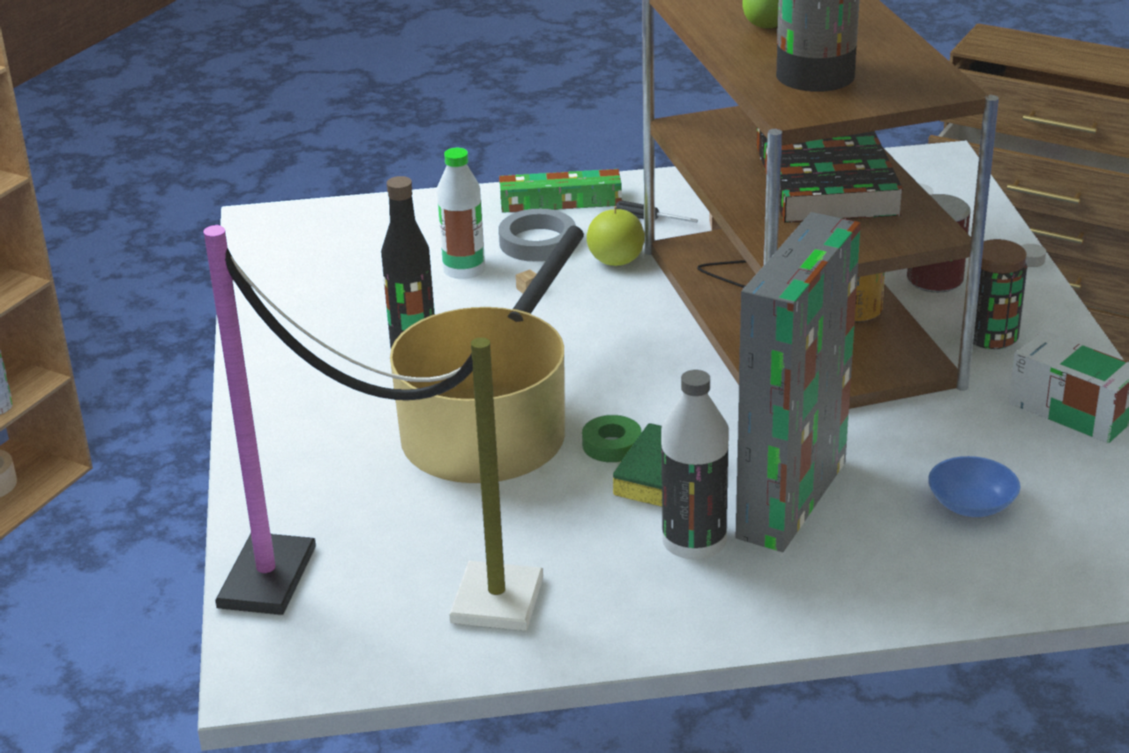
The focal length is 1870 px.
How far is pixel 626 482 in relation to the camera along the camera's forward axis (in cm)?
206.3

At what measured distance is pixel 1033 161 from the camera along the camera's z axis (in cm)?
359.6

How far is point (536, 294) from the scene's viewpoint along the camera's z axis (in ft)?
7.300

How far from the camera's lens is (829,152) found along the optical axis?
225.8 cm

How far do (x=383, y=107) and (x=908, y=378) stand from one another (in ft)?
9.946

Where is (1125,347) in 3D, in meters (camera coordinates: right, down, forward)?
(1.150, -0.059, 3.820)

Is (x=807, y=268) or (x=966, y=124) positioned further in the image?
(x=966, y=124)

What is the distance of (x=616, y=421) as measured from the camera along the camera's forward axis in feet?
7.125

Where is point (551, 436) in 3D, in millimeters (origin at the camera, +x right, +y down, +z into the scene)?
(-15, 68, 2128)

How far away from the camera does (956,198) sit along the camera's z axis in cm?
241.0

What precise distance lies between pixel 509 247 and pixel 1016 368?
0.720 m

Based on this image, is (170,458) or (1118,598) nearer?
(1118,598)

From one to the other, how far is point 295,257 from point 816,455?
880 mm

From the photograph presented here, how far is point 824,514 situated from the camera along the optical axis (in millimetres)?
2042

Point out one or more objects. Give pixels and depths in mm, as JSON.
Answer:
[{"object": "box", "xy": [1072, 385], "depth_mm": 2134}]

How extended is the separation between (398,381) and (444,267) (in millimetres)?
439

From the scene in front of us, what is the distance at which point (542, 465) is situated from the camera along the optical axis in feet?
7.003

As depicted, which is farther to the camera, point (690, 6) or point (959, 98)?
point (690, 6)
